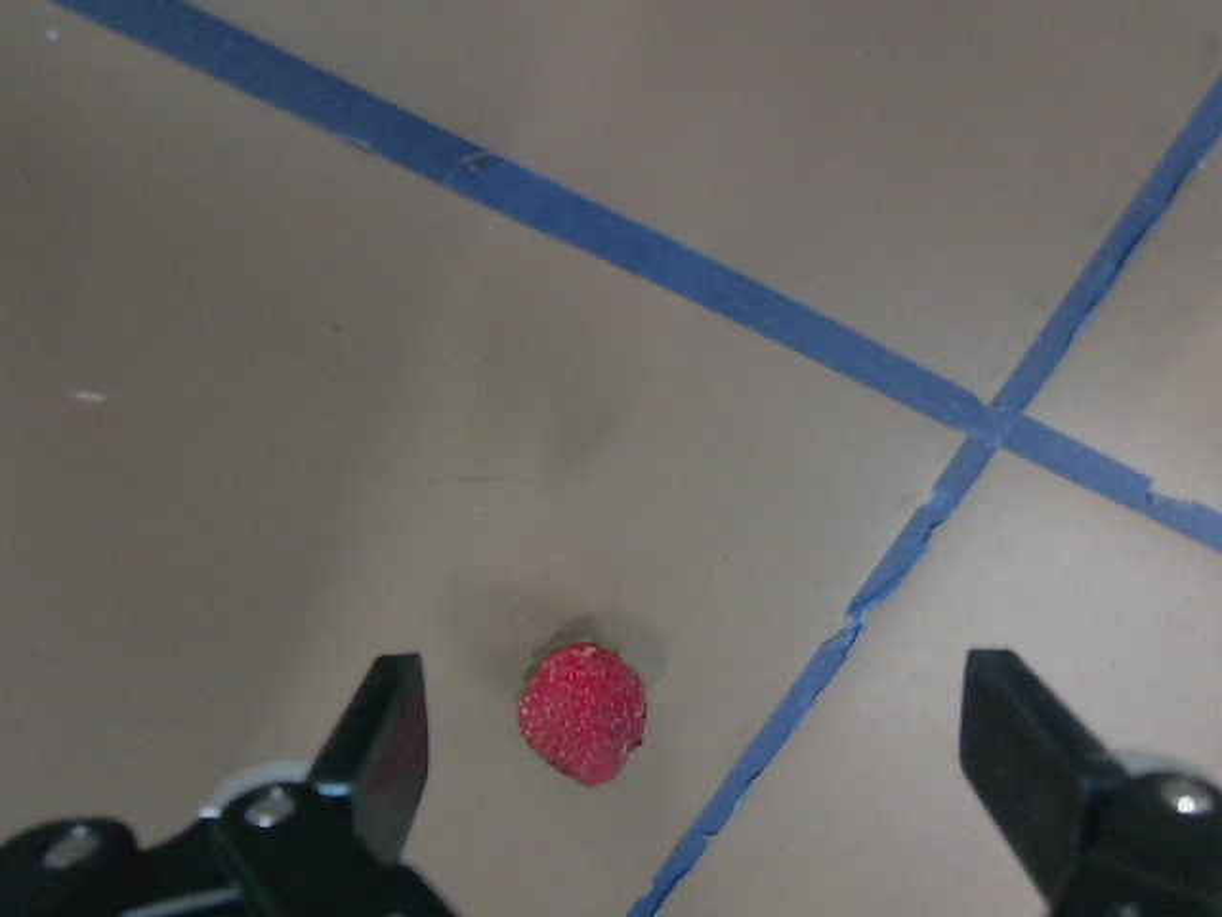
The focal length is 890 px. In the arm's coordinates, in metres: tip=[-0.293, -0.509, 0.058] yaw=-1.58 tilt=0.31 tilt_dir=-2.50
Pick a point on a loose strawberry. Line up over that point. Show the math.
Loose strawberry: pixel (585, 711)
Where the gripper would land: (630, 510)
Offset right in the image ≈ -0.016 m
Offset up in the image ≈ -0.040 m
Image right, in the arm's axes = (cos(yaw), sin(yaw)) = (cos(-1.58), sin(-1.58)) = (-0.009, -1.000)
Image up, in the arm's axes = (-sin(yaw), cos(yaw)) = (1.000, -0.009)
Move = offset right × image right + offset up × image up = -0.016 × (-0.009, -1.000) + (-0.040) × (1.000, -0.009) = (-0.040, 0.016) m
Target = tip + move = (-0.293, -0.509) + (-0.040, 0.016) = (-0.333, -0.493) m
Length of the move = √((-0.040)² + 0.016²) = 0.043 m
Already lined up (within 0.02 m)? 0.043 ≥ 0.02, so no
